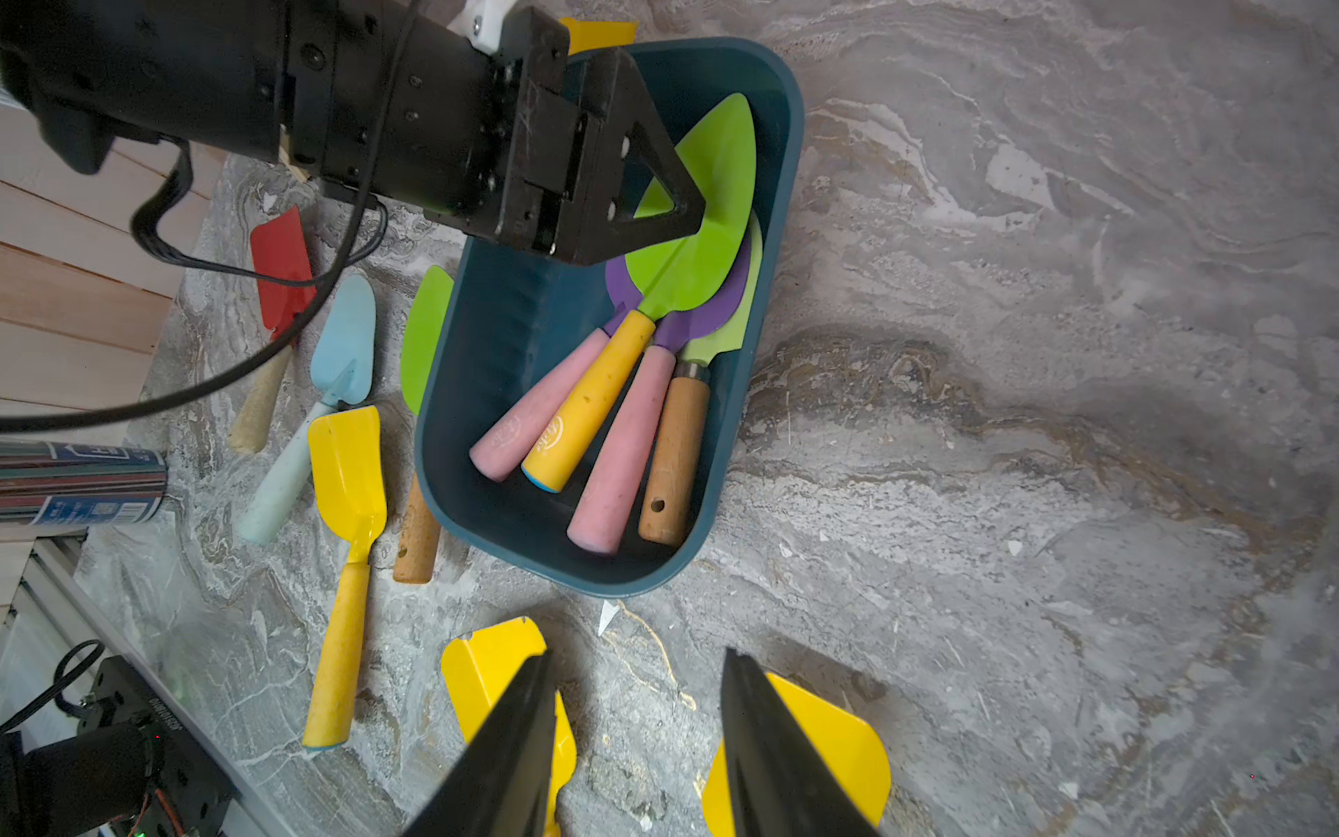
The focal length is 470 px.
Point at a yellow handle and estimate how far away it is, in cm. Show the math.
Location: (560, 448)
Endpoints: (537, 484), (644, 315)
Apparent size = sqrt((644 - 537)^2 + (484 - 315)^2) = 200 px
True size: about 10.1 cm
Distance = focal length * true size / apparent size = 470 * 10.1 / 200 = 23.7 cm
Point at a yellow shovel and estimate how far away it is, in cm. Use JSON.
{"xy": [346, 434], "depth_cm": 33.1}
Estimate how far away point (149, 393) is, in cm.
47.1
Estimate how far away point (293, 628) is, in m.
0.350
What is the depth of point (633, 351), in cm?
25.0
